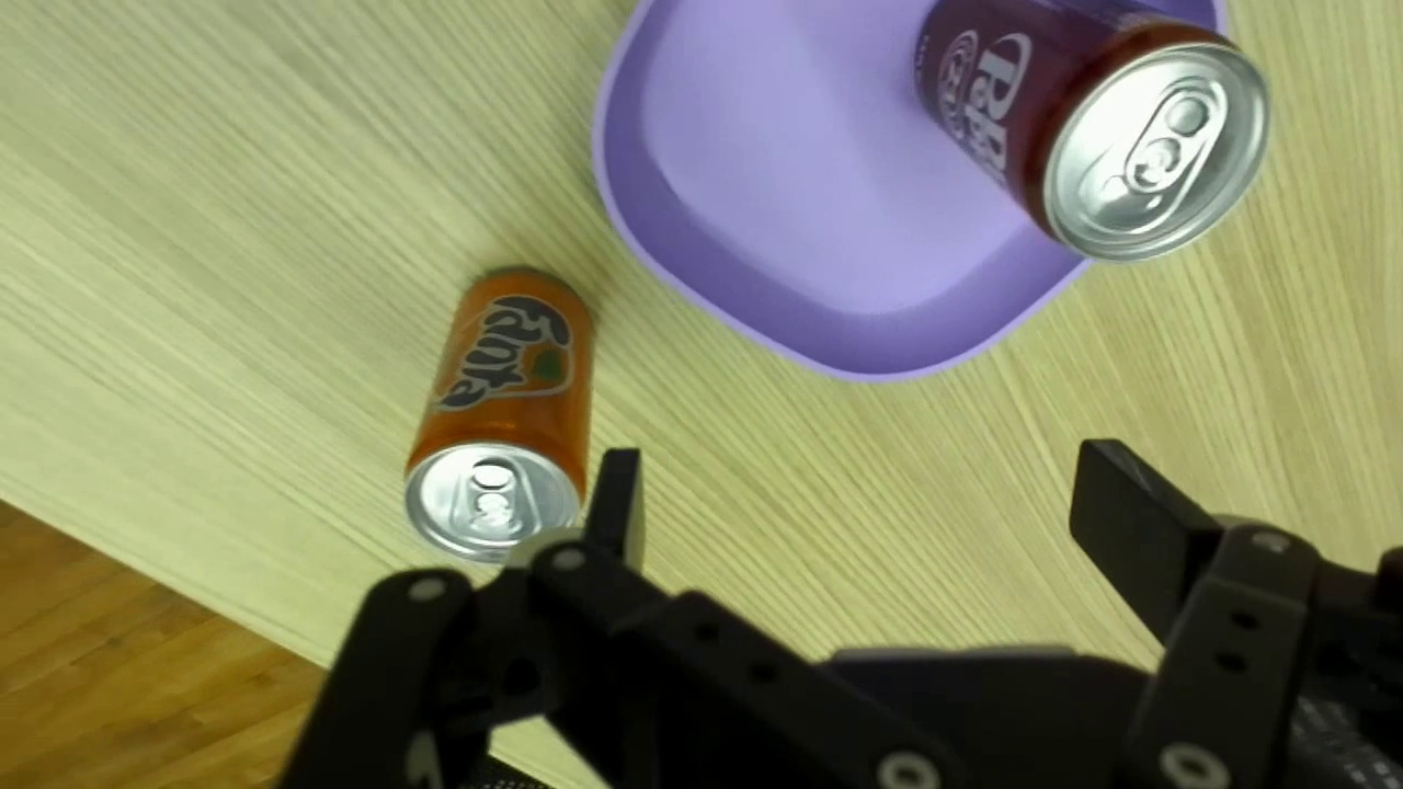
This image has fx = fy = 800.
> Along the camera's left-right direction, which way would the Fanta can at x=494, y=472 have to move to get closer to the dark red-brown Dr Pepper can at x=1098, y=100: left or right?
right
> To shift the view from the Fanta can at x=494, y=472 toward the dark red-brown Dr Pepper can at x=1098, y=100, should the camera pan right or left?
right
> If the items were listed from top to bottom as they appear in the image, would the Fanta can at x=494, y=472 come before the dark red-brown Dr Pepper can at x=1098, y=100?
no
